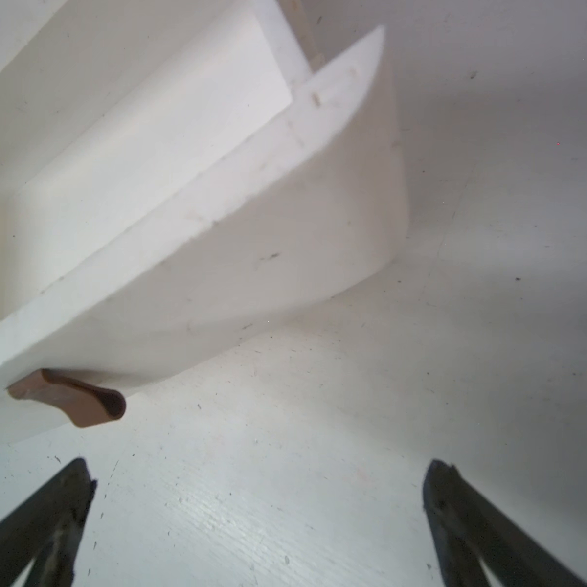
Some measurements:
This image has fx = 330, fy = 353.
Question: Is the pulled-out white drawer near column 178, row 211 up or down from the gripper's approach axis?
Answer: up

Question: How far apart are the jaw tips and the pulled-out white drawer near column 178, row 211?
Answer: 7.3 cm

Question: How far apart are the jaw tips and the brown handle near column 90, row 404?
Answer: 6.9 cm

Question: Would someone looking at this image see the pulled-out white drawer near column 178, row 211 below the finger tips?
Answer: no

